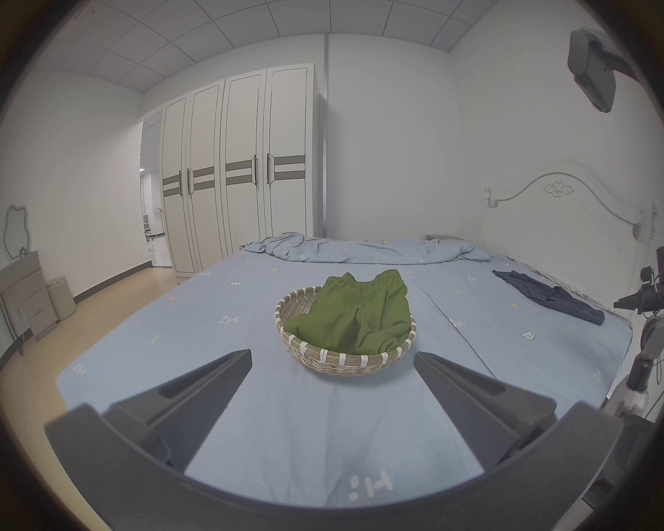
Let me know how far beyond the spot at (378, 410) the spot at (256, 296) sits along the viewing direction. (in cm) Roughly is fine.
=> about 34 centimeters
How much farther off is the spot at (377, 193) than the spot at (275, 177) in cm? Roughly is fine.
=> about 49 centimeters
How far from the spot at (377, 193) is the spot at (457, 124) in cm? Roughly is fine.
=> about 131 centimeters
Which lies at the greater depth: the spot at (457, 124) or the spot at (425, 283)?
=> the spot at (457, 124)
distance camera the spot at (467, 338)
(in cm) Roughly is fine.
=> about 35 centimeters
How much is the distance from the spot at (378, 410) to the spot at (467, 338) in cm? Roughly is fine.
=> about 29 centimeters
